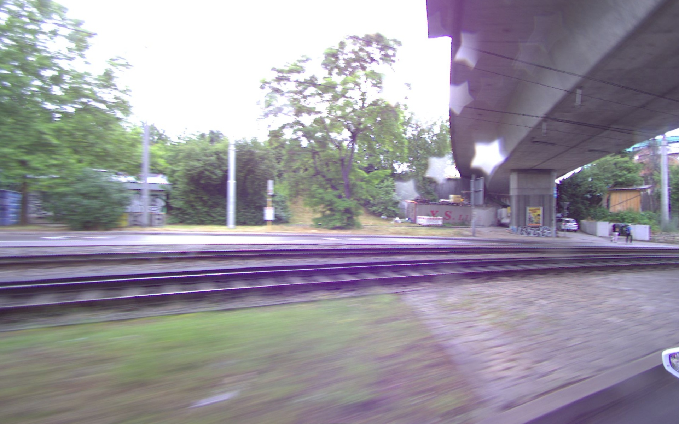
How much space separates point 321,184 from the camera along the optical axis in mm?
31235

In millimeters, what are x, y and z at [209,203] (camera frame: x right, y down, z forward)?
(-13318, -1043, 34967)

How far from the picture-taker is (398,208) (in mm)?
46704

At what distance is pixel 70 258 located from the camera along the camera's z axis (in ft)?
29.7

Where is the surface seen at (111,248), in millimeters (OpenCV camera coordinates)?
(-7512, 1050, 11331)

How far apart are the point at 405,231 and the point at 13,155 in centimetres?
2392

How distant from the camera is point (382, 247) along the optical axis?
47.3 feet

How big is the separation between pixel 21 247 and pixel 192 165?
23.4 meters

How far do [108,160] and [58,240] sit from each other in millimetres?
11217

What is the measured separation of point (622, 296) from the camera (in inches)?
235

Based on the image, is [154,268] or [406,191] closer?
[154,268]

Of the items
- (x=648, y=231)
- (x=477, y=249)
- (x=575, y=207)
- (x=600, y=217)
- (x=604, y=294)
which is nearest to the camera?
(x=604, y=294)

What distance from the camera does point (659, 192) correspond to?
37.1 metres

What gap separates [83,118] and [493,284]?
2571 cm

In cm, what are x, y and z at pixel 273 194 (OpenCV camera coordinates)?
(-801, -232, 4089)

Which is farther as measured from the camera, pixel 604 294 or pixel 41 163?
pixel 41 163

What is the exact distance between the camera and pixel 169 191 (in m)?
40.3

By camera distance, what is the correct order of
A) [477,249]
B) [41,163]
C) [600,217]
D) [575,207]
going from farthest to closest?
1. [575,207]
2. [600,217]
3. [41,163]
4. [477,249]

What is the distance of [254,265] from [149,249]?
4691 mm

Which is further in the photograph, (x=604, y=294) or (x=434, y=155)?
(x=434, y=155)

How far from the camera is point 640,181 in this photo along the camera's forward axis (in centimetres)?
4646

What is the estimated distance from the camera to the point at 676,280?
791cm

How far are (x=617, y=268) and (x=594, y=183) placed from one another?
4235cm
